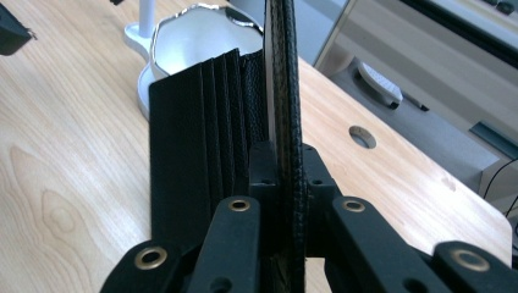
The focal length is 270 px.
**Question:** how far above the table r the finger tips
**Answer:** The fingertips are 6.1in off the table.

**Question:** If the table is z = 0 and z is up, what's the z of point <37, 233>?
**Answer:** Relative to the table, the height of point <37, 233> is 0.0in.

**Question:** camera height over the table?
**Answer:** The lens's height over the table is 9.3in.

